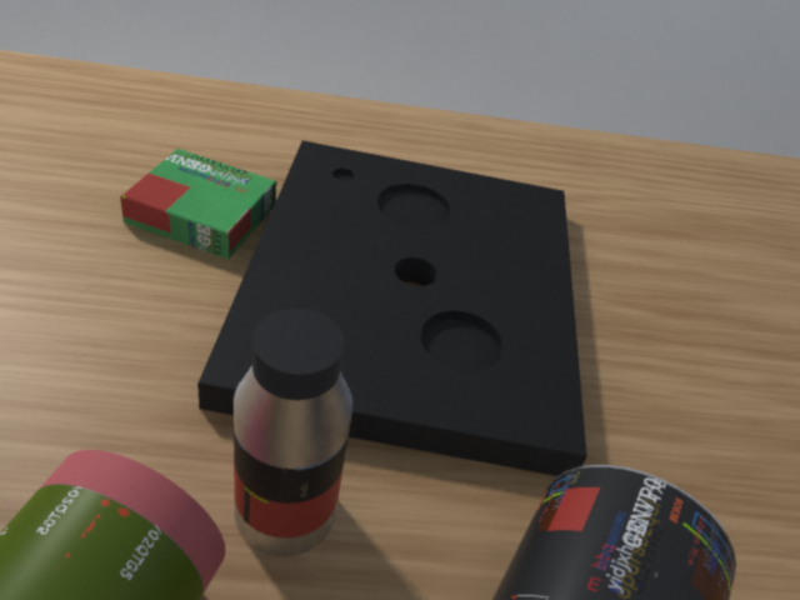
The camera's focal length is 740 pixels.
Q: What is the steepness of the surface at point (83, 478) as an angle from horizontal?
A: 20 deg
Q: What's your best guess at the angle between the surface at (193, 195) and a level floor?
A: 0 deg
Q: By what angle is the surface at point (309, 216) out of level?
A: 0 deg
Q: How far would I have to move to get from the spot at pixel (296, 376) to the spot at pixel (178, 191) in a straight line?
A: 0.24 m
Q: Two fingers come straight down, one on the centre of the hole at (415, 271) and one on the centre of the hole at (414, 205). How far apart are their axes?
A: 0.06 m
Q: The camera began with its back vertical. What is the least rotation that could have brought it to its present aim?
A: 42 deg
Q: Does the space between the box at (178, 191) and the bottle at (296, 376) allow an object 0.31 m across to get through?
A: nope
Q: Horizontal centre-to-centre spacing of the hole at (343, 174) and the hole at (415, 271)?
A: 0.10 m
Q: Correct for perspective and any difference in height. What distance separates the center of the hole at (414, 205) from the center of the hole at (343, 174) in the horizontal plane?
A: 0.05 m
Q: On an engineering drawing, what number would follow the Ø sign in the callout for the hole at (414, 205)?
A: 0.05 m
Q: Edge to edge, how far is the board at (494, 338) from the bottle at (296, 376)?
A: 0.02 m
